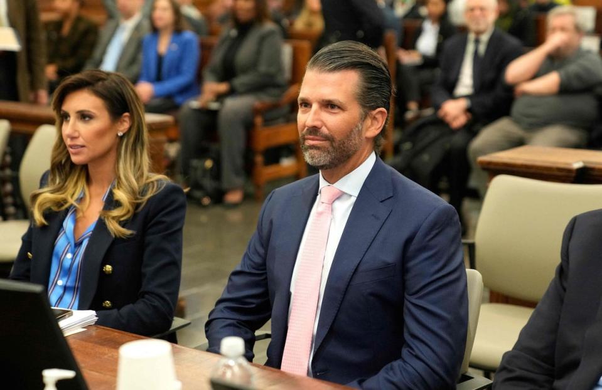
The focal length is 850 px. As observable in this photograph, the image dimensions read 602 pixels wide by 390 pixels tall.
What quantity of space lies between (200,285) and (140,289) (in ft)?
6.33

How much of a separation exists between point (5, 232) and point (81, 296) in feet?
5.13

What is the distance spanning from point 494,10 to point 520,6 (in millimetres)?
2597

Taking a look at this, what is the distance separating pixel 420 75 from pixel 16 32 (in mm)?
3765

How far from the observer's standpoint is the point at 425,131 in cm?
558

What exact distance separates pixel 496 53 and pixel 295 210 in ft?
11.8

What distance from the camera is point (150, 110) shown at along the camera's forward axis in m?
6.73

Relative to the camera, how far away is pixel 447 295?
1969 mm

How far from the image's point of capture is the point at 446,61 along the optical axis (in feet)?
18.6

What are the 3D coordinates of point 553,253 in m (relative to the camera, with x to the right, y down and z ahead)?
(0.87, 0.20, 2.95)

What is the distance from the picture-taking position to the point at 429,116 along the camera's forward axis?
5676 mm

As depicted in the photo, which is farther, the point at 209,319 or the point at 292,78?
the point at 292,78

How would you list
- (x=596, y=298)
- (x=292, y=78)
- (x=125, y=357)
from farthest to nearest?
(x=292, y=78)
(x=596, y=298)
(x=125, y=357)

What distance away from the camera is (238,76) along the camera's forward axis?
21.6ft

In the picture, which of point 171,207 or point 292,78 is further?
point 292,78

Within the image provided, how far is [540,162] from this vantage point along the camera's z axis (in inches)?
134

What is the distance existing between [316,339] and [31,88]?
428 cm

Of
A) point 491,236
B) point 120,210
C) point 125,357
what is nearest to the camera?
point 125,357

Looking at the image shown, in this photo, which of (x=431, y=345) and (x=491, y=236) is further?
(x=491, y=236)

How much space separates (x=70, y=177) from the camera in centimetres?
275

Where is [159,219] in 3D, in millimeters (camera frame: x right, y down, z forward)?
(-431, 73, 2594)

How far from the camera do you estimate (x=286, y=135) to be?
264 inches

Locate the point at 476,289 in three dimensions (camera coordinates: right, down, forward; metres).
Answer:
(0.44, 0.24, 2.12)
